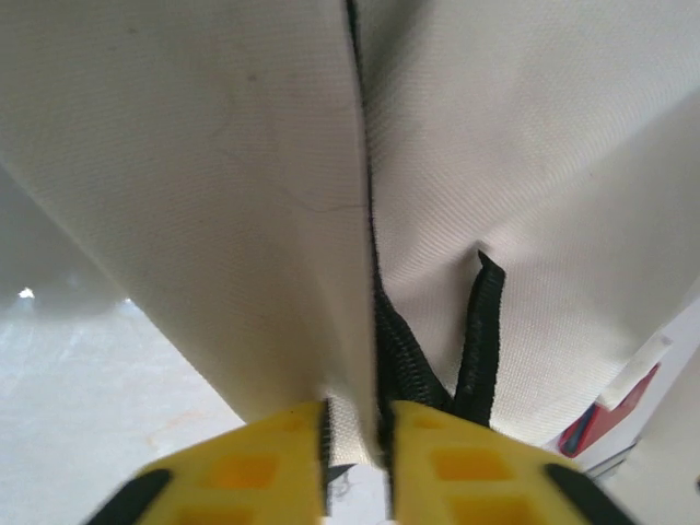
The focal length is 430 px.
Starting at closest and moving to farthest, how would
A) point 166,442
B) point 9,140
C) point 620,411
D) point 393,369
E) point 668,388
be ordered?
point 9,140
point 393,369
point 166,442
point 620,411
point 668,388

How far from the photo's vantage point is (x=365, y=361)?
9.0 centimetres

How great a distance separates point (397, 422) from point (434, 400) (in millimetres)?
20

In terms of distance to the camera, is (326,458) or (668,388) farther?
(668,388)

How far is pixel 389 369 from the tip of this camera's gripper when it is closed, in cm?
1.3

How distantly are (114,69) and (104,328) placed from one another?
0.188 feet

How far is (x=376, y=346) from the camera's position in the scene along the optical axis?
9.2 centimetres

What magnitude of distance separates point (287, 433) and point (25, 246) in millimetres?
62

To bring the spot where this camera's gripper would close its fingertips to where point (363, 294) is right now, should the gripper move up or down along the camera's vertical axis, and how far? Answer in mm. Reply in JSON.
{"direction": "up", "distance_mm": 28}

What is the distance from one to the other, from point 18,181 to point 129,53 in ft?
0.101

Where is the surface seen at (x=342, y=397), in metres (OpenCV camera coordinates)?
(-0.002, 0.031, 0.096)

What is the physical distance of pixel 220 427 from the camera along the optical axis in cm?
13.5

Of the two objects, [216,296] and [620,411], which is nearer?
[216,296]

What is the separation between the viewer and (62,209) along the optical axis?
0.269 feet

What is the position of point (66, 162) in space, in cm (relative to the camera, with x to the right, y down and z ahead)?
(-5.3, -1.8, 7.9)

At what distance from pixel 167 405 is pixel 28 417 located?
0.104 feet

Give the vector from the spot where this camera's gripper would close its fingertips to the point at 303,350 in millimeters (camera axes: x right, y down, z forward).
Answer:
(-12, -14, 4)

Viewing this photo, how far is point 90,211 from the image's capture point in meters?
0.085

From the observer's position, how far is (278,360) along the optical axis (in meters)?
0.098

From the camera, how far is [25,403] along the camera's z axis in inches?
3.80

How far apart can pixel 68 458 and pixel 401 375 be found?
0.089 meters

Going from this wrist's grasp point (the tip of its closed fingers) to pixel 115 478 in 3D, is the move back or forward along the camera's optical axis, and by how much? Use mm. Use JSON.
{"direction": "forward", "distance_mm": 27}

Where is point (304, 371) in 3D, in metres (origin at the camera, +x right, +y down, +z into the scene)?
(-0.011, 0.025, 0.098)

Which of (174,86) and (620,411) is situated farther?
(620,411)

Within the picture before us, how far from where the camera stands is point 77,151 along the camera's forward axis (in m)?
0.079

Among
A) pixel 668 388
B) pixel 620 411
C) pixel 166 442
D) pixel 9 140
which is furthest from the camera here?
pixel 668 388

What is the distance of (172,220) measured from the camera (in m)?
0.091
